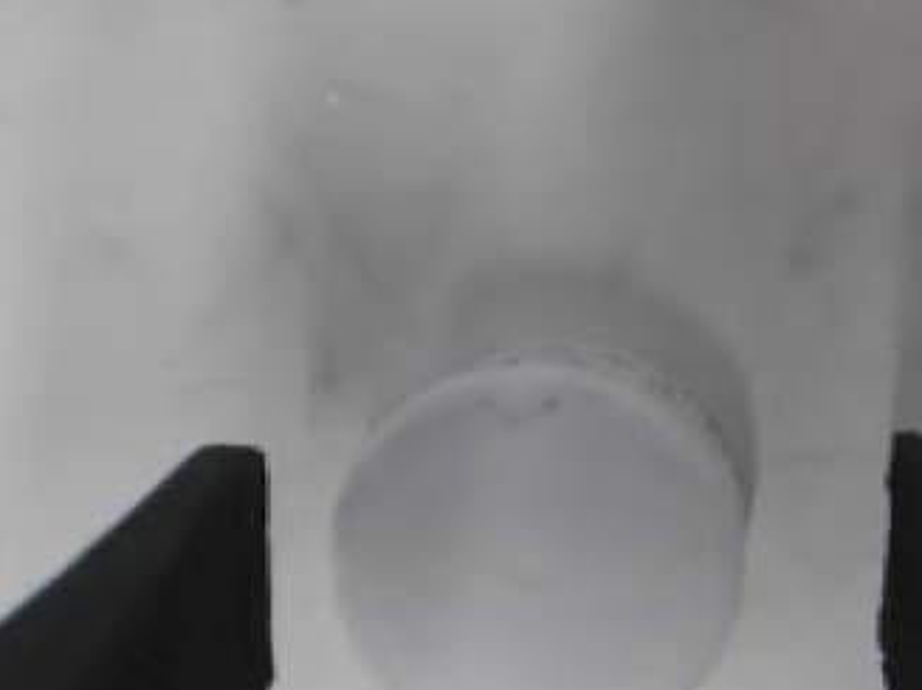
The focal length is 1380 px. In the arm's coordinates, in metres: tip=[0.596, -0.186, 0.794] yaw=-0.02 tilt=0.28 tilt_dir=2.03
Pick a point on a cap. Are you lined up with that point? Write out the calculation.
Cap: at (542, 542)
Where the gripper would land: (596, 486)
Gap right in the image ~ -0.005 m
Gap up in the image ~ -0.005 m
Image right, in the arm's axes = (cos(yaw), sin(yaw)) = (cos(-0.02), sin(-0.02)) = (1.000, -0.020)
Image up, in the arm's axes = (-sin(yaw), cos(yaw)) = (0.020, 1.000)
Move = gap right * image right + gap up * image up = -0.005 * (1.000, -0.020) + (-0.005) * (0.020, 1.000) = (-0.005, -0.005) m
Target = tip + move = (0.596, -0.186) + (-0.005, -0.005) = (0.591, -0.191) m
Distance to move = sqrt((-0.005)**2 + (-0.005)**2) = 0.007 m
Lined up (within 0.02 m)? 0.007 < 0.02, so yes
